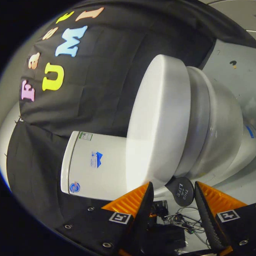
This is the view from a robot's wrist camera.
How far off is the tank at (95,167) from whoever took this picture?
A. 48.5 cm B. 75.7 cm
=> A
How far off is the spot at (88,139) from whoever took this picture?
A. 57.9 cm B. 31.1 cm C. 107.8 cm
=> A
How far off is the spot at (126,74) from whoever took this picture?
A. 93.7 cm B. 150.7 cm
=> A
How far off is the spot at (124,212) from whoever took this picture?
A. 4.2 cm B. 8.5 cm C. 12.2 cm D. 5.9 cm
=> B
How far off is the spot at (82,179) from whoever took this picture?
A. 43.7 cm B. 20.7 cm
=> A
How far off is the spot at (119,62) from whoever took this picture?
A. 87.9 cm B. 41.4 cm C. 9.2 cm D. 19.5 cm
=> A
